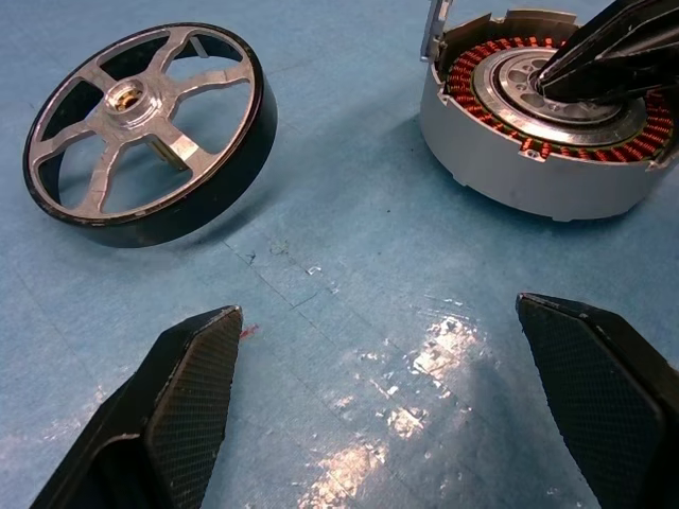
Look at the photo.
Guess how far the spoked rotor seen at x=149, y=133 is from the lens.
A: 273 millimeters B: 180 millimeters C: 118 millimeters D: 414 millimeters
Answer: C
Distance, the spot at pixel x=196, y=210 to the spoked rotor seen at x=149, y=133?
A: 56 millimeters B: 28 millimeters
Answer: B
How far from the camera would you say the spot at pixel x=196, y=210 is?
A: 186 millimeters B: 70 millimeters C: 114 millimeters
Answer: C
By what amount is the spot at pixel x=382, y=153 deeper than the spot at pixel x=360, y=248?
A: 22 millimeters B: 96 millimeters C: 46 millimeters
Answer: A
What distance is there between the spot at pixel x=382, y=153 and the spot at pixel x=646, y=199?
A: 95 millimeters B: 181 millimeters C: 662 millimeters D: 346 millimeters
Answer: A
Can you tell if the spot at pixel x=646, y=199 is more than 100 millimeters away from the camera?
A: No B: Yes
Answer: B
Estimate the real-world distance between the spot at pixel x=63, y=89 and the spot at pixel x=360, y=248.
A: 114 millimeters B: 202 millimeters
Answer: A
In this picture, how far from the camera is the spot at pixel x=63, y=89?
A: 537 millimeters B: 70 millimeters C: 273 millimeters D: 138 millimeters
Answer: D
